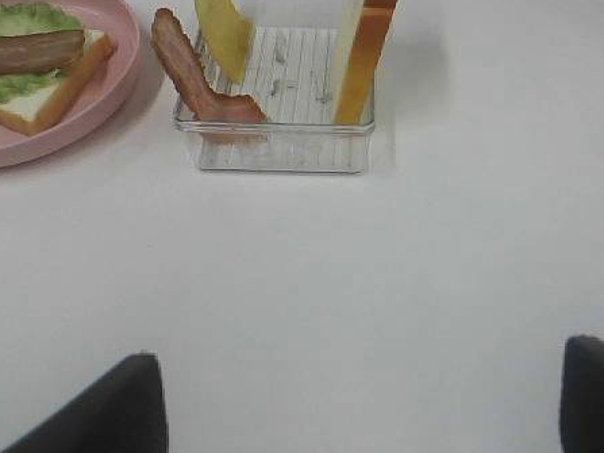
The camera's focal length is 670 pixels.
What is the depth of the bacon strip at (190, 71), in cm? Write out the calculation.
True size ≈ 7.9 cm
Edge pixels: (151, 30), (237, 122)
Size in the image = √((237 - 151)² + (122 - 30)²) = 126 px
Distance from the camera = focal length · true size / size in the image = 670 · 7.9 / 126 = 42.0 cm
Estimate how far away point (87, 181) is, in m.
0.470
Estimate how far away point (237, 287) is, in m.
0.414
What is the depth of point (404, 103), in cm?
52.2
